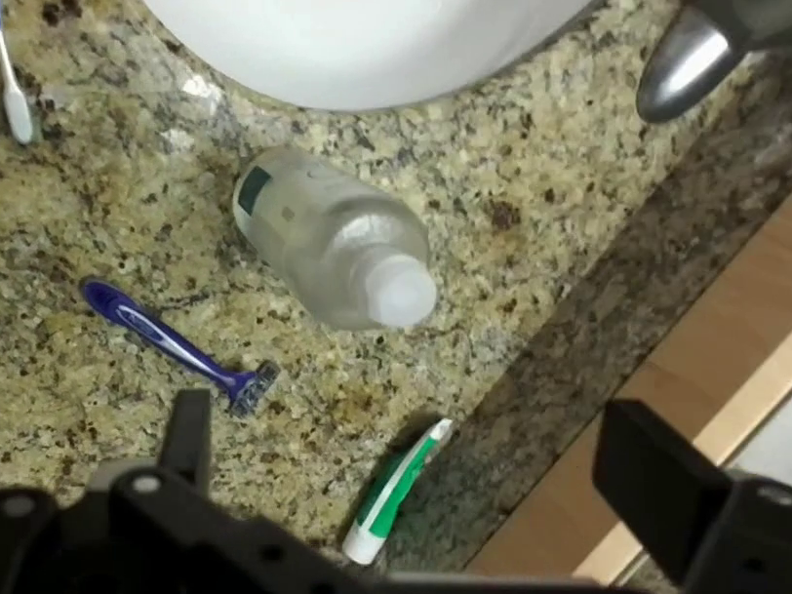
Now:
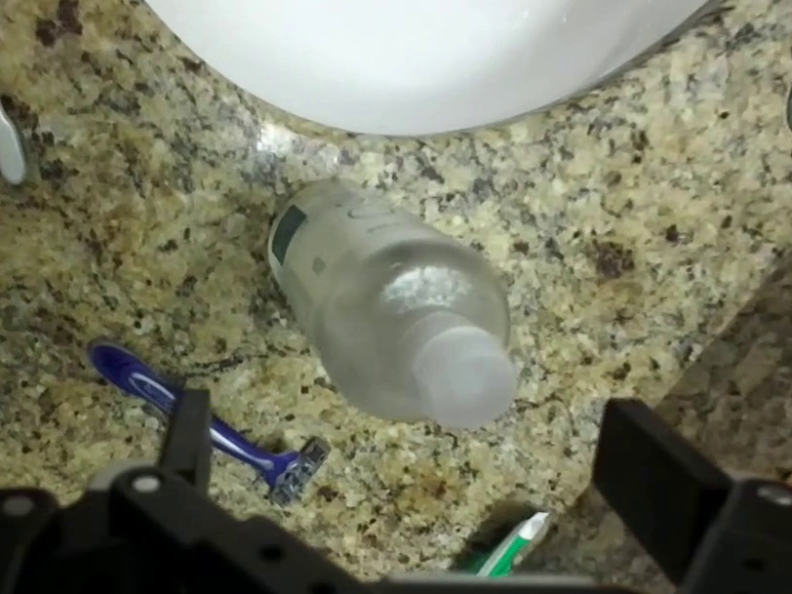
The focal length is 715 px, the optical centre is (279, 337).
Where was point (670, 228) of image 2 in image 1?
[548, 191]
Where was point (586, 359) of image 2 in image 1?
[483, 295]
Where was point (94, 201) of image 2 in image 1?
[87, 159]
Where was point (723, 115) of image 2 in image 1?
[589, 102]
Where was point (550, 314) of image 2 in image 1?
[456, 259]
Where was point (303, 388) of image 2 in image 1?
[258, 319]
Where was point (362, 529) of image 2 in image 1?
[304, 436]
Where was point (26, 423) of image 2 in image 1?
[24, 350]
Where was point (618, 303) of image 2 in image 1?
[508, 251]
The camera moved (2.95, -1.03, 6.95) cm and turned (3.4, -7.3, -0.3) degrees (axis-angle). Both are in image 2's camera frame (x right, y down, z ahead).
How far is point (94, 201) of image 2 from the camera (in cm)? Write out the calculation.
Same point in image 1: (87, 159)
Lens distortion: small
With the camera's turn undone = (87, 159) rotated by (-3.4, 7.3, 0.3) degrees = (185, 207)
Shift in x = 185 − 94 = 91 px
Pixels from centre = 185 − 279 = -94 px
Depth = (focal length × move right − pixels from centre × move ahead) ÷ shift = (715 × 2.95 − (-94) × 6.95) ÷ 91 = (2109.25 − (-653.3)) ÷ 91 = 2762.55 ÷ 91 = 30.4 cm
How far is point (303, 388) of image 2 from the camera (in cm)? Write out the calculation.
Same point in image 1: (258, 319)
Lens distortion: small
With the camera's turn undone = (258, 319) rotated by (-3.4, 7.3, 0.3) degrees = (349, 362)
Shift in x = 349 − 303 = 46 px
Pixels from centre = 349 − 279 = 70 px
Depth = (focal length × move right − pixels from centre × move ahead) ÷ shift = (715 × 2.95 − 70 × 6.95) ÷ 46 = (2109.25 − 486.5) ÷ 46 = 1622.75 ÷ 46 = 35.3 cm
